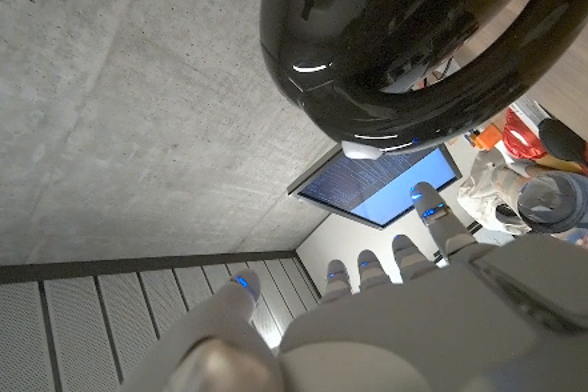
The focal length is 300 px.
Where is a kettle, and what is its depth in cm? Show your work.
Pixel: (418, 36)
Endpoints: (263, 58), (559, 58)
Size in pixels = 559 - 263 = 296 px
Actual size ≈ 17.2 cm
Depth = focal length * actual size / size in pixels = 300 * 17.2 / 296 = 17.4 cm
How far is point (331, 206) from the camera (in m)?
0.888
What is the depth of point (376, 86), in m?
0.195
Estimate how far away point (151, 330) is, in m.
1.374
